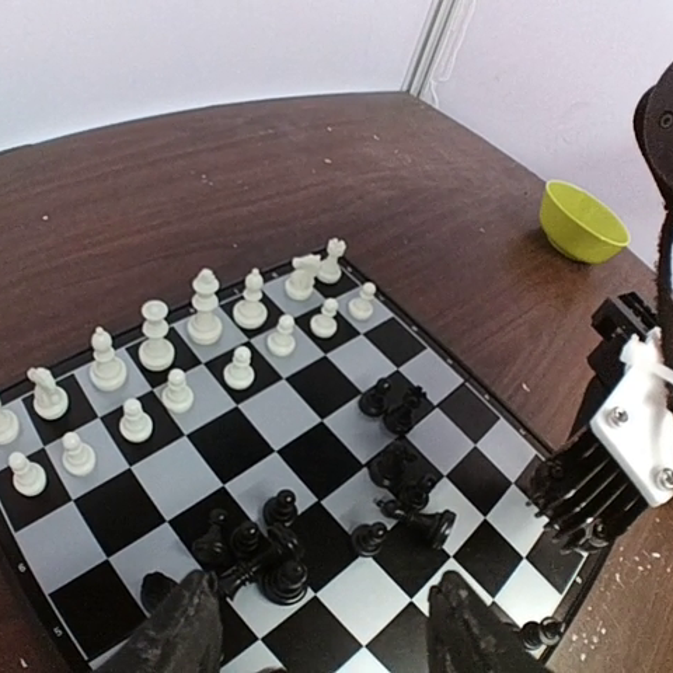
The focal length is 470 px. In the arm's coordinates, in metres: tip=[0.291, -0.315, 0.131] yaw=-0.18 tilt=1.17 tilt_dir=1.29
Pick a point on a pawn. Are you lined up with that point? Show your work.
Pawn: pixel (324, 325)
Going straight down, the gripper lands at: (264, 643)
Offset right in the image ≈ 0.020 m
Offset up in the image ≈ 0.174 m
Image right, in the arm's axes = (cos(yaw), sin(yaw)) = (cos(-0.18), sin(-0.18)) = (0.984, -0.179)
Image up, in the arm's axes = (-sin(yaw), cos(yaw)) = (0.179, 0.984)
Move = offset right × image right + offset up × image up = 0.020 × (0.984, -0.179) + 0.174 × (0.179, 0.984) = (0.051, 0.168) m
Target = tip + move = (0.291, -0.315) + (0.051, 0.168) = (0.342, -0.147) m
Distance to move = √(0.051² + 0.168²) = 0.176 m
Lined up (within 0.02 m)? 0.176 ≥ 0.02, so no
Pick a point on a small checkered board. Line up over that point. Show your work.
Small checkered board: pixel (77, 546)
Going straight down, the gripper lands at: (264, 643)
Offset right in the image ≈ -0.083 m
Offset up in the image ≈ 0.029 m
Image right, in the arm's axes = (cos(yaw), sin(yaw)) = (cos(-0.18), sin(-0.18)) = (0.984, -0.179)
Image up, in the arm's axes = (-sin(yaw), cos(yaw)) = (0.179, 0.984)
Move = offset right × image right + offset up × image up = -0.083 × (0.984, -0.179) + 0.029 × (0.179, 0.984) = (-0.076, 0.043) m
Target = tip + move = (0.291, -0.315) + (-0.076, 0.043) = (0.215, -0.272) m
Distance to move = √((-0.076)² + 0.043²) = 0.087 m
Lined up before the move (within 0.02 m)? 0.087 ≥ 0.02, so no
